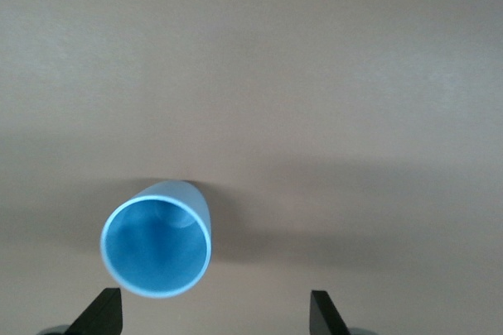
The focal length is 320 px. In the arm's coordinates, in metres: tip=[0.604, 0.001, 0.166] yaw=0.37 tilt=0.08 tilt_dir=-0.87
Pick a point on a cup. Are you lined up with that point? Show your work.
Cup: at (157, 246)
Where the gripper would land: (223, 207)
Error right in the image ≈ -0.061 m
Error up in the image ≈ -0.025 m
Image right, in the arm's axes = (cos(yaw), sin(yaw)) = (cos(0.37), sin(0.37)) = (0.932, 0.362)
Image up, in the arm's axes = (-sin(yaw), cos(yaw)) = (-0.362, 0.932)
Move = error right × image right + error up × image up = -0.061 × (0.932, 0.362) + (-0.025) × (-0.362, 0.932) = (-0.048, -0.045) m
Target = tip + move = (0.604, 0.001) + (-0.048, -0.045) = (0.556, -0.044) m
Length of the move = √((-0.048)² + (-0.045)²) = 0.066 m
Lined up (within 0.02 m)? 0.066 ≥ 0.02, so no
